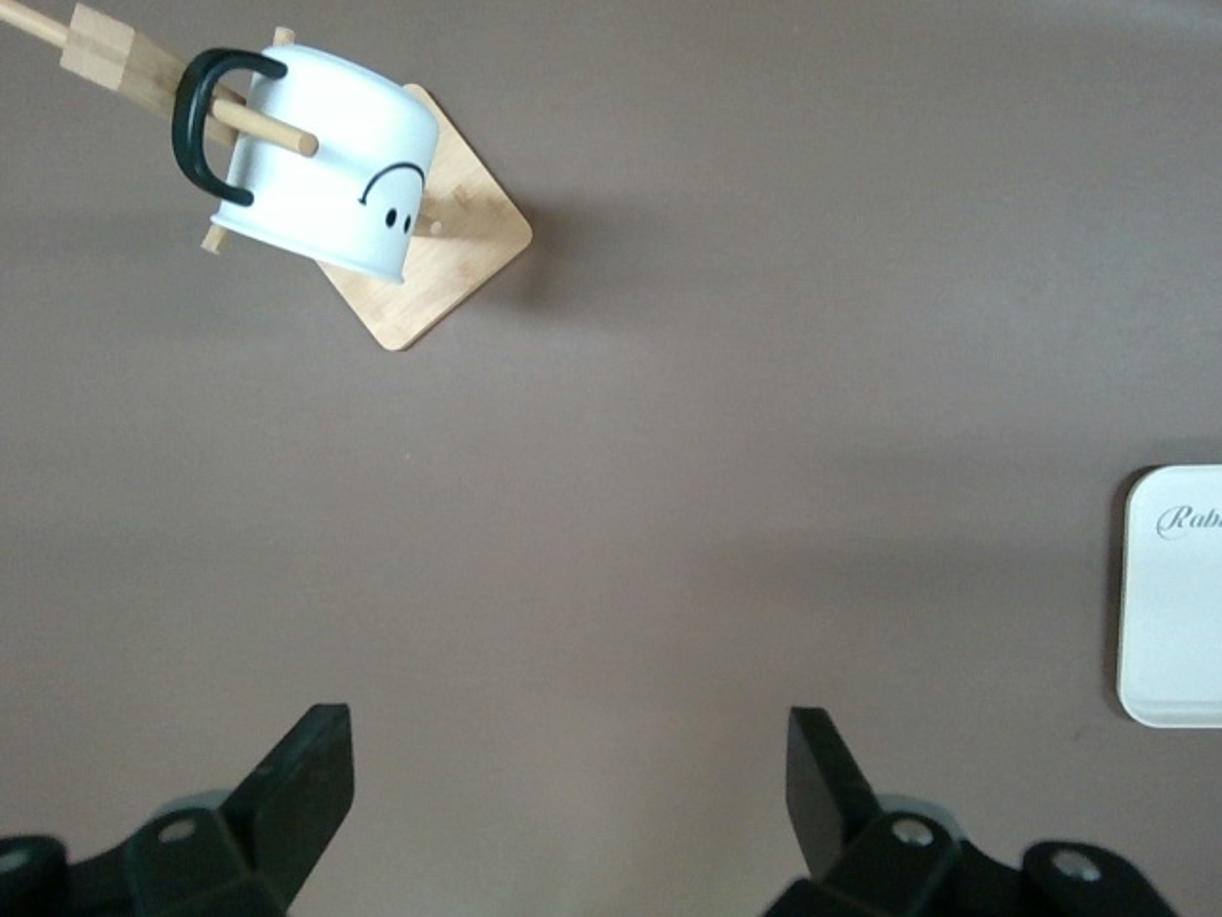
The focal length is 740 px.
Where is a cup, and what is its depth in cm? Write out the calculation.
Location: (340, 205)
Edge pixels: (273, 243), (328, 54)
Span in the image = sqrt((328 - 273)^2 + (243 - 54)^2) = 197 px
Real span ≈ 8.5 cm
Distance = focal length * real span / span in the image = 740 * 8.5 / 197 = 31.9 cm
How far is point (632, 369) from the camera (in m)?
0.623
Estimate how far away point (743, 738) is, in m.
0.655
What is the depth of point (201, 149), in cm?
30.8
